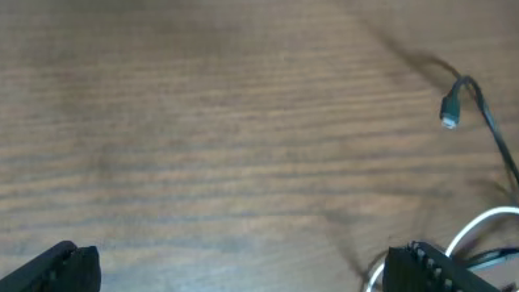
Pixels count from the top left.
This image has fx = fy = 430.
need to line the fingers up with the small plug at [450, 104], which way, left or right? right
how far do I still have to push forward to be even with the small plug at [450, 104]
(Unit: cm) 24.8
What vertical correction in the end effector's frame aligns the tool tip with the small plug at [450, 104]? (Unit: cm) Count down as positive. 7.3
